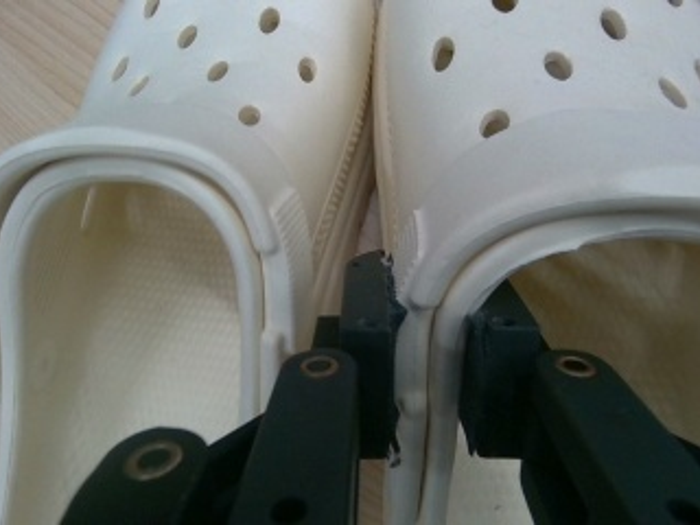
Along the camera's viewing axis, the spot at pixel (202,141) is 10 centimetres out.
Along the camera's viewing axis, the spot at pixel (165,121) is 10 centimetres out.
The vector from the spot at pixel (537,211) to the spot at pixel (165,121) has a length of 8 centimetres.
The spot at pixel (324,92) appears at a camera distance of 14 centimetres.
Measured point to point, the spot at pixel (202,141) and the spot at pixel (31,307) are 8 centimetres apart.
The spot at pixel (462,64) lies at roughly 11 centimetres from the camera.
